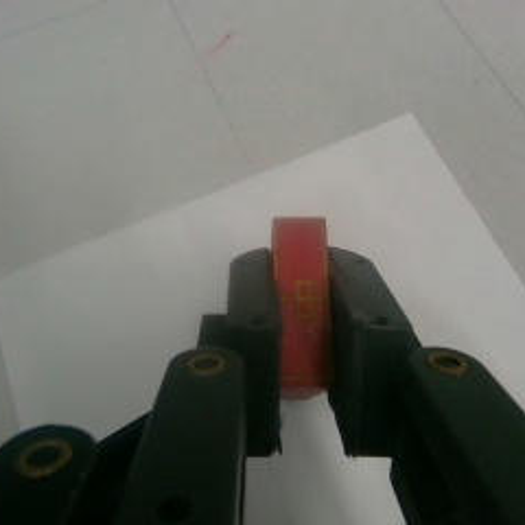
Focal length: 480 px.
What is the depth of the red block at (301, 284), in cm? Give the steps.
Physical span: about 3.6 cm
Opposite edges: (298, 217), (306, 396)
Span in the image = sqrt((306 - 298)^2 + (396 - 217)^2) = 179 px
Distance = focal length * physical span / span in the image = 480 * 3.6 / 179 = 9.7 cm
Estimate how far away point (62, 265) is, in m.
0.147
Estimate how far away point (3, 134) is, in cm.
16.6
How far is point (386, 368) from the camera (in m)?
0.075
